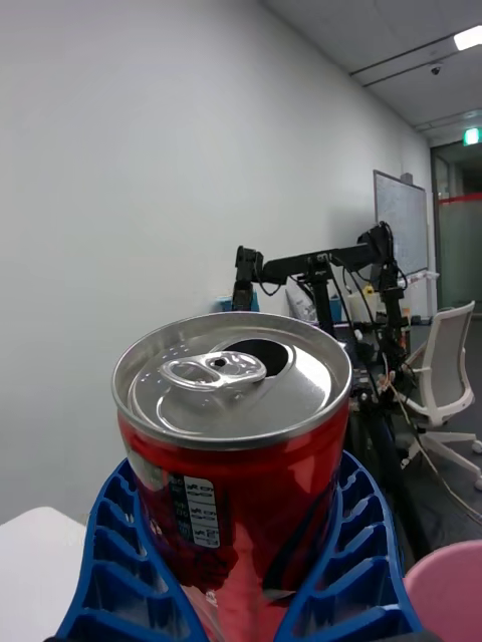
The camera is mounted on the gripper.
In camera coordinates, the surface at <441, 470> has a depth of 222 cm.
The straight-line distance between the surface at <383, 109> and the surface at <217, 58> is 278 cm.
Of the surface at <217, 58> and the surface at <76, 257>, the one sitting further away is the surface at <217, 58>.
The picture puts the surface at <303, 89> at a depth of 278 cm.
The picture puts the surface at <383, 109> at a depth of 412 cm.
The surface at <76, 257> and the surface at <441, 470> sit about 220 cm from each other.
